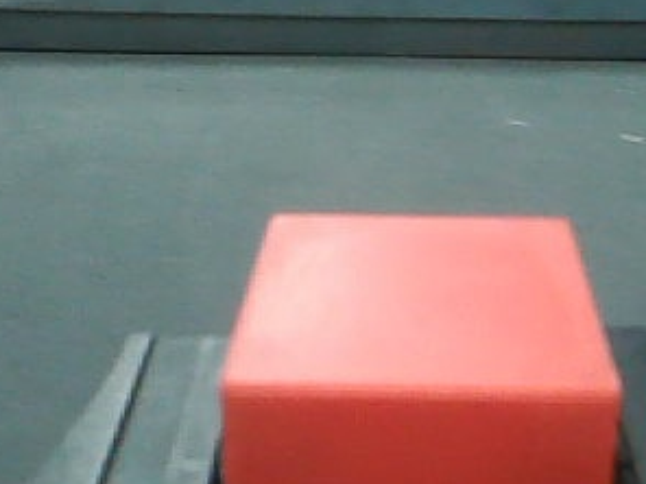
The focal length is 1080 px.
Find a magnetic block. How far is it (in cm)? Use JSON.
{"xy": [420, 461], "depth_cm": 9.0}
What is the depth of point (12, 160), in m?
0.82
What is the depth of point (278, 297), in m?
0.10
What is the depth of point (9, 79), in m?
0.98
